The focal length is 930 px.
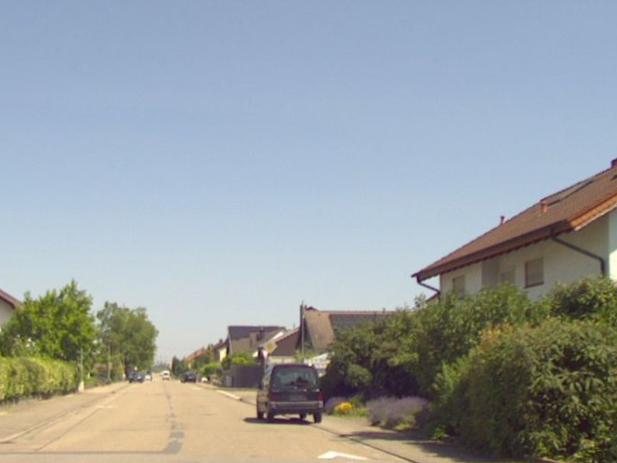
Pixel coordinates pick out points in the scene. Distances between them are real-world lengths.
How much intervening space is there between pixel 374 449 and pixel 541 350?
491 cm

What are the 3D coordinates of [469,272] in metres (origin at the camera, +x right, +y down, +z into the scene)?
(5.73, 1.55, 35.18)

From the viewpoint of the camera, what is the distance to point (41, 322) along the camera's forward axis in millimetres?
55913

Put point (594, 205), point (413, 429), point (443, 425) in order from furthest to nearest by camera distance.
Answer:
point (594, 205)
point (413, 429)
point (443, 425)

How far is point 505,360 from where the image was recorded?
1699 cm

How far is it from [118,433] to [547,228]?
12729 millimetres

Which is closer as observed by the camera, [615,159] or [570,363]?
[570,363]

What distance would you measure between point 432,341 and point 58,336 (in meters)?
43.3

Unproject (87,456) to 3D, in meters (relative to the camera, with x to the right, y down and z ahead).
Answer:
(-3.98, 3.95, 16.14)

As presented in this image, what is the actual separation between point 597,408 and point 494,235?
19.4 metres

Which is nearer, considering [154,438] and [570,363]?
[570,363]

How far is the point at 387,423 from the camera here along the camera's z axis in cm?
2612

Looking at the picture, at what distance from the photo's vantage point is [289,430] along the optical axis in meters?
25.6

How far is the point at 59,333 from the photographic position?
5838 centimetres

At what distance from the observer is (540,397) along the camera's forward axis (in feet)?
52.5

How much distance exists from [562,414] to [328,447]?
206 inches

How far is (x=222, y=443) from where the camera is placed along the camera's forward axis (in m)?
20.1

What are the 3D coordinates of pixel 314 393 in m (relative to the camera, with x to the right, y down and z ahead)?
(0.14, 4.68, 27.57)

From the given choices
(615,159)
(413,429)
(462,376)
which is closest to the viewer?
(462,376)

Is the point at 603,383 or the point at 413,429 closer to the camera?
the point at 603,383

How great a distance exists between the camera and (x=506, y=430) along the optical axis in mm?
16821

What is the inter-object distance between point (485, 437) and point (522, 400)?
2.19m

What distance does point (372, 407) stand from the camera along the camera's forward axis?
3211cm
